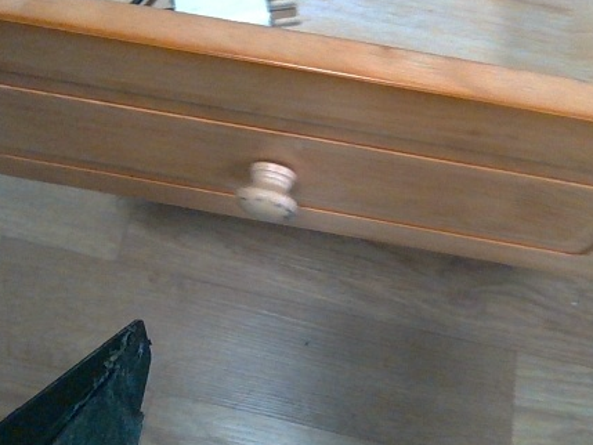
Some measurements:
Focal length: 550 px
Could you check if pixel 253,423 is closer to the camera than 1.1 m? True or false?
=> true
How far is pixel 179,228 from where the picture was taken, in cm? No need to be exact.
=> 57 cm
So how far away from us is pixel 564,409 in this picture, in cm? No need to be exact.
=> 51 cm
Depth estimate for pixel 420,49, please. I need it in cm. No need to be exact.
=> 29 cm
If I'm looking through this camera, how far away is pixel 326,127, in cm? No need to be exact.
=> 19 cm
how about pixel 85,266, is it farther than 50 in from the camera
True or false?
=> false
